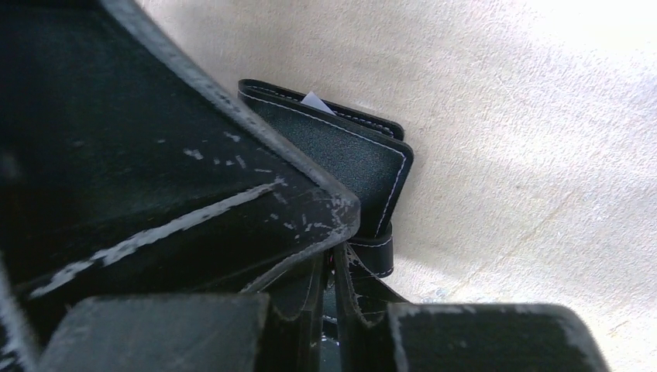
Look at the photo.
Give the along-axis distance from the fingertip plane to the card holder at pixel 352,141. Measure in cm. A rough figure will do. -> 2
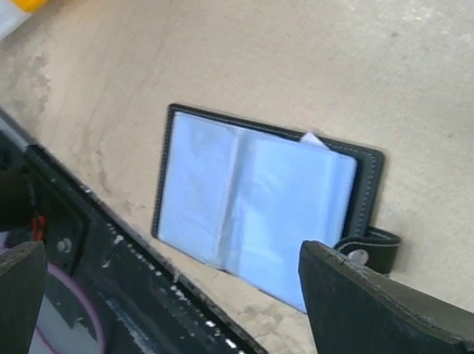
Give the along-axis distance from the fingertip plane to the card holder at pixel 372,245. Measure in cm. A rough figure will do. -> 5
